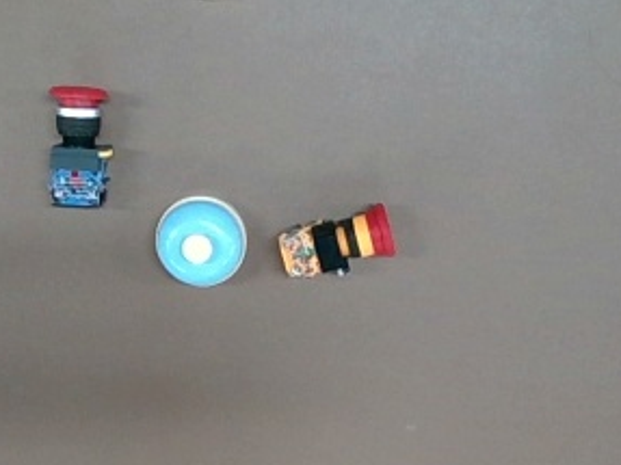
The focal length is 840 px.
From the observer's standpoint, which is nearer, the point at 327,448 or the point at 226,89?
the point at 226,89

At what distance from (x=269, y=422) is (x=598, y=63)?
345mm

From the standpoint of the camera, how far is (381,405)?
625mm

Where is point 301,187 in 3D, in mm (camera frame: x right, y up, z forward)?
(-6, 31, 601)

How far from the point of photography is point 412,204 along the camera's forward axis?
60.4cm

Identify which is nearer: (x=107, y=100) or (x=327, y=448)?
(x=107, y=100)

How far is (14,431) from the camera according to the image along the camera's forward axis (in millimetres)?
618

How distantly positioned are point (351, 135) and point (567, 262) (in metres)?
0.182

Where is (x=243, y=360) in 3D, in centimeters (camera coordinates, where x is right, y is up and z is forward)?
(-5.0, -9.5, 61.6)

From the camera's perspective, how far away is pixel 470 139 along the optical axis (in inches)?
23.61

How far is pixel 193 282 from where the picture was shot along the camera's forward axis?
1.891ft

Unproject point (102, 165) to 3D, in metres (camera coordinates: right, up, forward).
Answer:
(-0.139, 0.044, 0.568)

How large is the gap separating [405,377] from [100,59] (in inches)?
12.31

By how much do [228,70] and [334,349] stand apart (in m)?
0.211

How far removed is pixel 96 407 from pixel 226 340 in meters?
0.112

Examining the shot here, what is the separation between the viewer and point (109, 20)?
0.580 metres

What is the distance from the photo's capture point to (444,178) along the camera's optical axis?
0.603 m

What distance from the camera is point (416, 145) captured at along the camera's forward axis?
1.964 feet

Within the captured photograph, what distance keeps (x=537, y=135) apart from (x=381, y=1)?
0.141 m

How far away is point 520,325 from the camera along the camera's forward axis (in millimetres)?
620

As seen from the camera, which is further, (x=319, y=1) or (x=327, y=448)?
(x=327, y=448)
